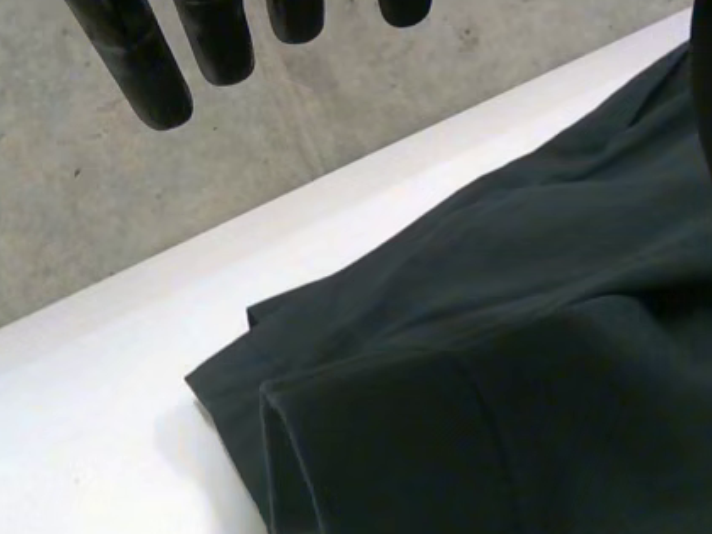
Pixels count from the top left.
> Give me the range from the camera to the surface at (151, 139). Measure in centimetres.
65.0
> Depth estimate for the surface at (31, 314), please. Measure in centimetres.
63.5
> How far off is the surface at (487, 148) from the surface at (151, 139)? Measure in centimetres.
31.7
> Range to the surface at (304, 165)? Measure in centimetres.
70.1
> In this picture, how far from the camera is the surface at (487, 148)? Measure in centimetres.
62.5
